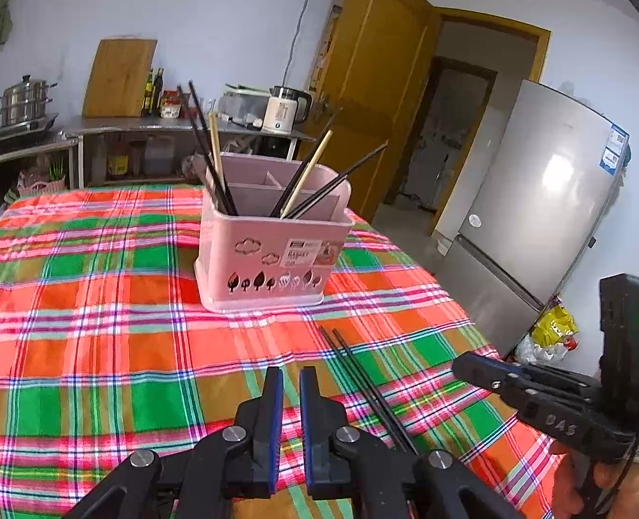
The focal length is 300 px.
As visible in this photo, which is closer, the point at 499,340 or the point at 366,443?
the point at 366,443

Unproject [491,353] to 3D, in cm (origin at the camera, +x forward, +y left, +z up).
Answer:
(37.0, -25.5, -12.8)

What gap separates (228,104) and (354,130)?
75.8 cm

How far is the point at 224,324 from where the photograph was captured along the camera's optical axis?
0.916 feet

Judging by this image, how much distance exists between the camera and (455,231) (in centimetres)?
291.8

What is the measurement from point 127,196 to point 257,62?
1455 mm

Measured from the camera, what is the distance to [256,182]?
0.330m

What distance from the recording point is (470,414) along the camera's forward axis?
0.877 feet

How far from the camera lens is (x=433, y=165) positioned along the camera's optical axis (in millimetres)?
3811

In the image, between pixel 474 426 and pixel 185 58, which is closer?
pixel 474 426

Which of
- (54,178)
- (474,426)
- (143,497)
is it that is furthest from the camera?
(54,178)

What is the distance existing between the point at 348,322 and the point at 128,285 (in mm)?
254

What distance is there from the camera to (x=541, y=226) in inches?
34.46

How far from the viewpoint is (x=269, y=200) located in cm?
29.9

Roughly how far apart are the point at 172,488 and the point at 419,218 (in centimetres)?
375.5

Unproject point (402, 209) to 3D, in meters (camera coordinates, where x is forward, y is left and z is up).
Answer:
(3.627, -1.045, 0.641)

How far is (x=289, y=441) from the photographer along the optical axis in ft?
0.654

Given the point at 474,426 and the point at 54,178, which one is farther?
the point at 54,178

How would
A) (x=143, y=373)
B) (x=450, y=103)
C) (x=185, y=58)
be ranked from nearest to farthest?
(x=143, y=373) < (x=185, y=58) < (x=450, y=103)

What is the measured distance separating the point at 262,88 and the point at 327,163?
62.7cm

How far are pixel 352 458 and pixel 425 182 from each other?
4244 mm

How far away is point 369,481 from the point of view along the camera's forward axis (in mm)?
55

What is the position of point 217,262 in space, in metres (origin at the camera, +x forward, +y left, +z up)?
(0.269, 0.095, -0.002)
